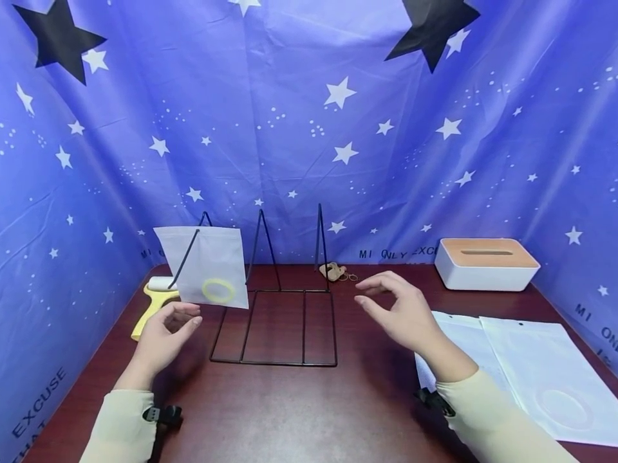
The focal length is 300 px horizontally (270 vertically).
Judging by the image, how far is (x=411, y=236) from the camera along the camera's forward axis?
78.7 centimetres

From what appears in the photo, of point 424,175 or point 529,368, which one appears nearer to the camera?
point 529,368

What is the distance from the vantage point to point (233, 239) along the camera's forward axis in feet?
1.796

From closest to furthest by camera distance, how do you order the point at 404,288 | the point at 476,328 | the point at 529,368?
the point at 404,288 < the point at 529,368 < the point at 476,328

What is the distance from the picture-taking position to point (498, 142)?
0.642 metres

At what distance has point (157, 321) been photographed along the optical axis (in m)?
0.501

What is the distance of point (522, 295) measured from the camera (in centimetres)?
75.6

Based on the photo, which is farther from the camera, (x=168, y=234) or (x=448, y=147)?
(x=448, y=147)

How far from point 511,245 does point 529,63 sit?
0.436 meters

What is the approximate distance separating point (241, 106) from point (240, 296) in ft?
1.392

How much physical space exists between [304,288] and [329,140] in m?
0.401

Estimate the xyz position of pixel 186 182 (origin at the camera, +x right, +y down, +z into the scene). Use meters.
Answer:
(-0.283, -0.125, 0.664)

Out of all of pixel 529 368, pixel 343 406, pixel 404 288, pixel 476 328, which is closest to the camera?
pixel 404 288

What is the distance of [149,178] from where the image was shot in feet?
2.168

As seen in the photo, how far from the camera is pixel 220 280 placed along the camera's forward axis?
0.622m

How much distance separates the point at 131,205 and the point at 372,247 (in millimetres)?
644

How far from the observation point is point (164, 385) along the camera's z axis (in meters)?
0.546

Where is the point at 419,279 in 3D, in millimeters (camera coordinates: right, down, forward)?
(287, 139, 817)

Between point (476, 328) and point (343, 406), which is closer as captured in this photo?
point (343, 406)

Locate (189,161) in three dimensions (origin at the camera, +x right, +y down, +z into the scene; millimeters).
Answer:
(-259, -168, 624)

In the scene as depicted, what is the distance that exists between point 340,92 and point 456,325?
1.865ft

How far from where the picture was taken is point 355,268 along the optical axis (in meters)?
0.994

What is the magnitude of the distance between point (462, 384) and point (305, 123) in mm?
508
